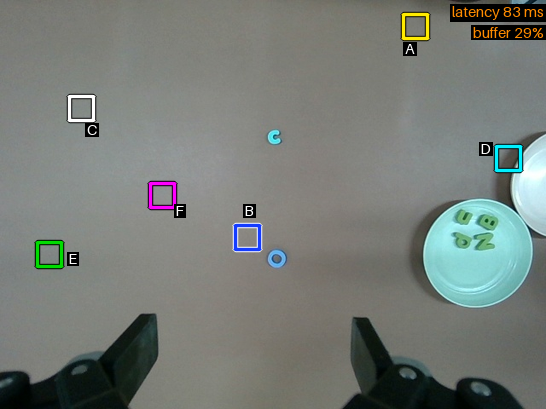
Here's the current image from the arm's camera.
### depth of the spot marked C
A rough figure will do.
59 centimeters

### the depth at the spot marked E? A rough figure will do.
61 centimeters

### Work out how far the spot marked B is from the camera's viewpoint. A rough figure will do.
61 centimeters

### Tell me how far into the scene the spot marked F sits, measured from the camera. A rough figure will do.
61 centimeters

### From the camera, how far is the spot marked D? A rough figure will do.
61 centimeters

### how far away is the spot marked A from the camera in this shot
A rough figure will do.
59 centimeters

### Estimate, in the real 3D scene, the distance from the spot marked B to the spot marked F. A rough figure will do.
17 centimeters

